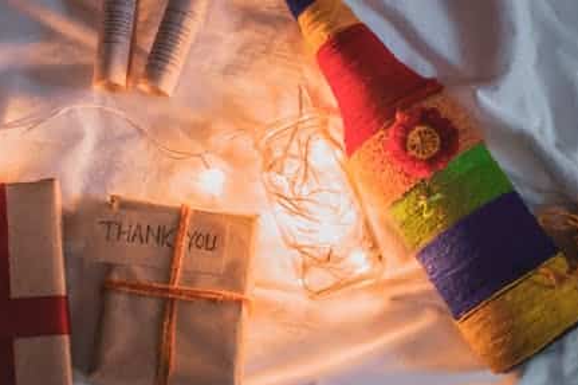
Operator: What's the biggest dimension of the gift tag, in centimeters?
Robot: around 8.9 cm
Operator: What's the depth of the orange twine in this frame, in centimeters?
Robot: around 72.7 cm
Operator: I'd like to know the distance between the gift tag seen at (157, 238) and the orange twine seen at (172, 298). Report lengths in centimeters.
Robot: around 4.1 cm
